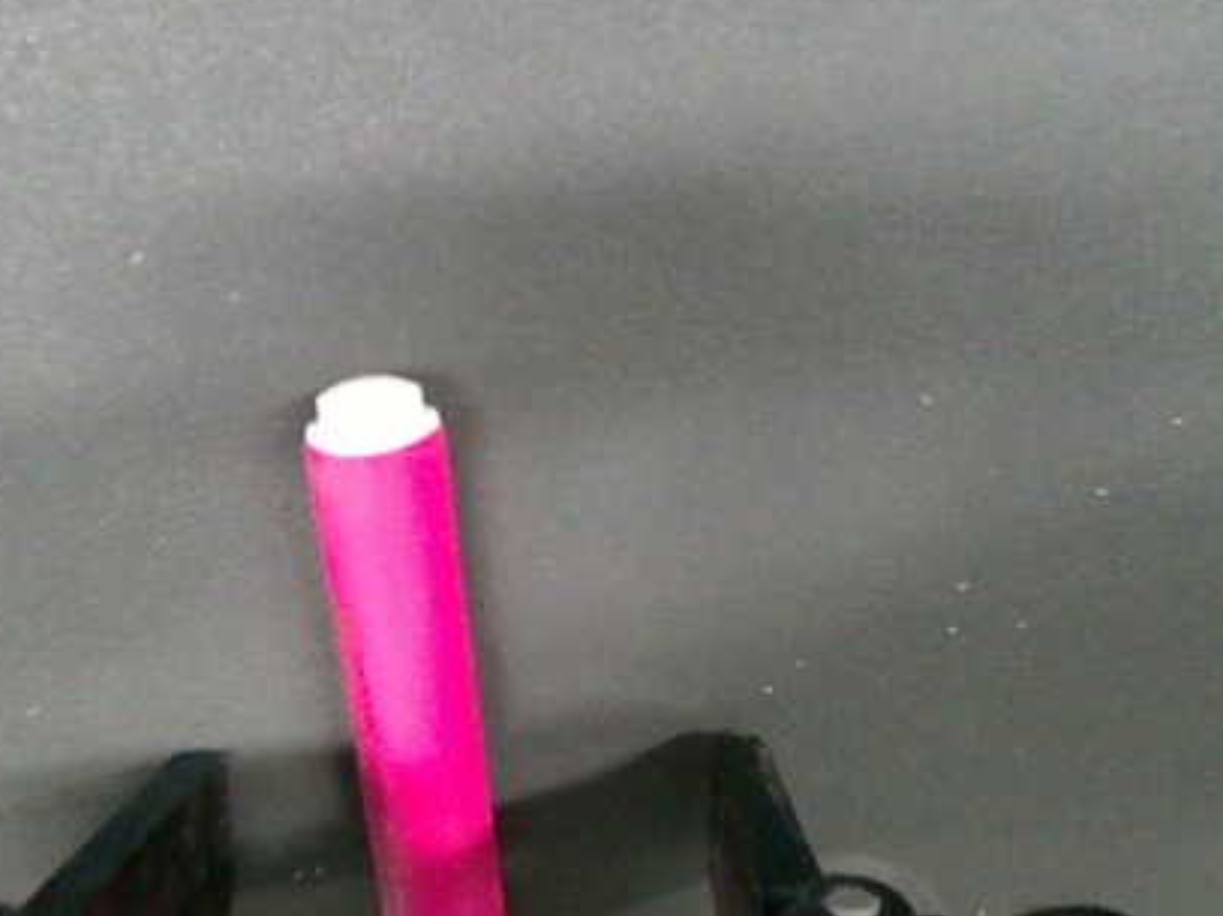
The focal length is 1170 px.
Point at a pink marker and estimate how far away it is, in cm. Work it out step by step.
Position in the image: (374, 439)
Opposite edges: (358, 753), (480, 737)
Apparent size = sqrt((480 - 358)**2 + (753 - 737)**2) = 123 px
True size ~ 1.4 cm
Distance = focal length * true size / apparent size = 1170 * 1.4 / 123 = 13.3 cm
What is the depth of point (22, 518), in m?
0.136
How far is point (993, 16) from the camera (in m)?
0.130
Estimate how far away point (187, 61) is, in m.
0.125
